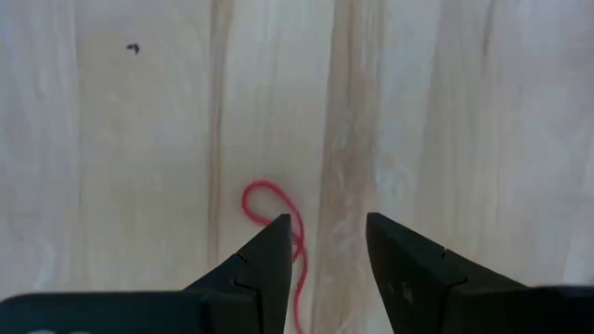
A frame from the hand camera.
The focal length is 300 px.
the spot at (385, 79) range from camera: 5.0 inches
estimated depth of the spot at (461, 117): 5.4 inches
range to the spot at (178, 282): 4.9 inches
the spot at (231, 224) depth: 4.9 inches
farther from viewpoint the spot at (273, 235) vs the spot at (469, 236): the spot at (469, 236)
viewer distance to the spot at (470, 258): 6.0 inches
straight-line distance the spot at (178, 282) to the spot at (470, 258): 5.5 inches
